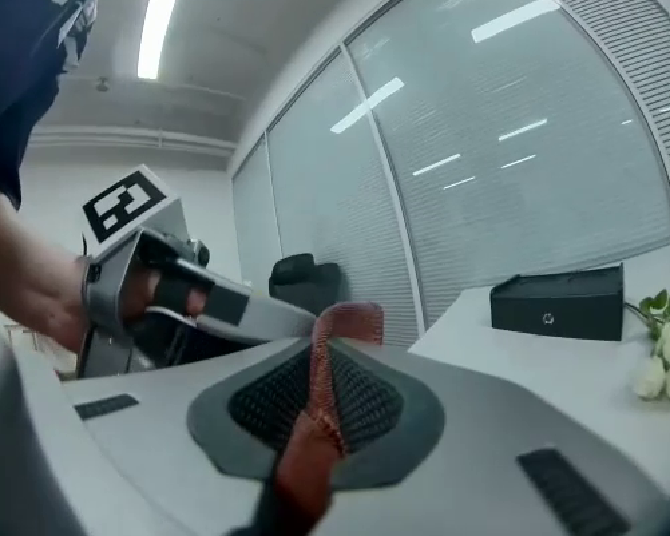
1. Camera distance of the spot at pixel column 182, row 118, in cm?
about 181.2 cm
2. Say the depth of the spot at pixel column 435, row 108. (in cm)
about 67.2 cm
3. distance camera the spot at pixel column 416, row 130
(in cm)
about 75.7 cm
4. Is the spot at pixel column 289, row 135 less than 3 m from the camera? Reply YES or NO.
YES
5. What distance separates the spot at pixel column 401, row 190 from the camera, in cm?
about 87.7 cm
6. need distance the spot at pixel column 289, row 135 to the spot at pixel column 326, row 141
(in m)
about 0.493 m
